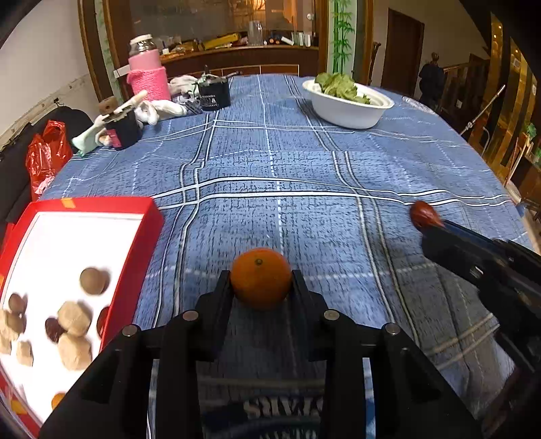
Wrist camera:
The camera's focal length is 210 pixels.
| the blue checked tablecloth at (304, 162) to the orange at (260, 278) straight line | 14.6 centimetres. |
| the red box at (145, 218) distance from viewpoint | 13.9 centimetres. |
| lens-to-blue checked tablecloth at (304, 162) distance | 20.8 centimetres. |
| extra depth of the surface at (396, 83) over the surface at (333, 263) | 286.9 centimetres. |
